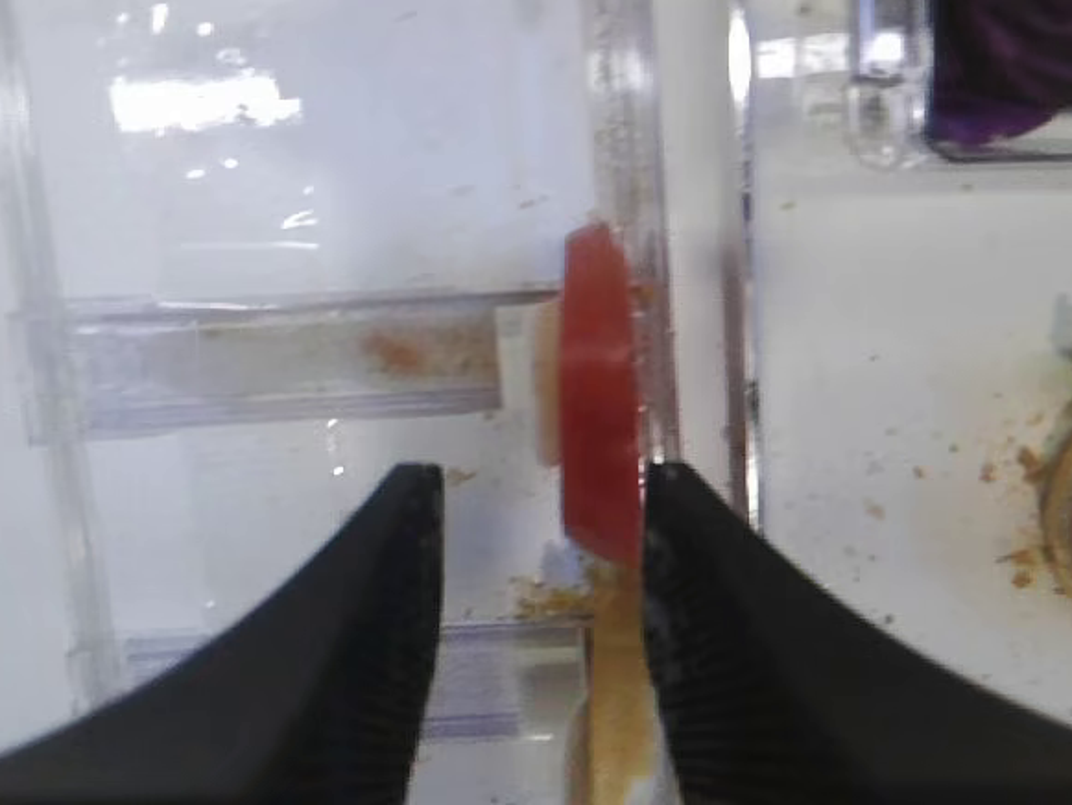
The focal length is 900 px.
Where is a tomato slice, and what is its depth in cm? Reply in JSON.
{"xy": [598, 375], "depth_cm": 18.5}
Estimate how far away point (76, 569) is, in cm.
26.9
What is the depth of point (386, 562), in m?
0.090
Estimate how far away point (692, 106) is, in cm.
24.8
